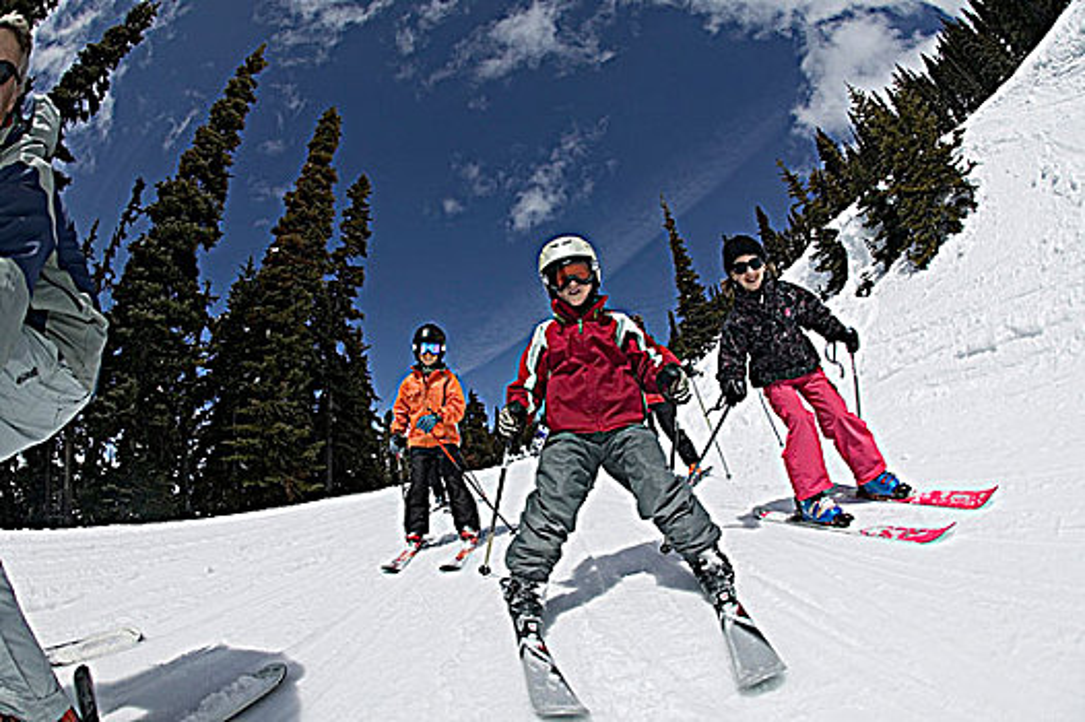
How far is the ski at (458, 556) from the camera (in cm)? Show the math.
Edges: (476, 537), (446, 572)
True size ≈ 37.2 cm
Size in pixels = √((476 - 446)² + (572 - 537)²) = 46 px
Focal length ≈ 530 px
Distance = focal length · true size / size in pixels = 530 · 37.2 / 46 = 428.6 cm
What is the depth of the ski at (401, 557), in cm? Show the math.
Edges: (386, 573), (423, 539)
True size ≈ 40.4 cm
Size in pixels = √((423 - 386)² + (573 - 539)²) = 50 px
Distance = focal length · true size / size in pixels = 530 · 40.4 / 50 = 428.2 cm
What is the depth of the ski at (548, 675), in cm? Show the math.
Edges: (516, 618), (568, 718)
True size ≈ 38.5 cm
Size in pixels = √((568 - 516)² + (718 - 618)²) = 113 px
Distance = focal length · true size / size in pixels = 530 · 38.5 / 113 = 180.6 cm
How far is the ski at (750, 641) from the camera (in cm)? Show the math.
Edges: (729, 601), (763, 685)
True size ≈ 30.4 cm
Size in pixels = √((763 - 729)² + (685 - 601)²) = 91 px
Distance = focal length · true size / size in pixels = 530 · 30.4 / 91 = 177.1 cm
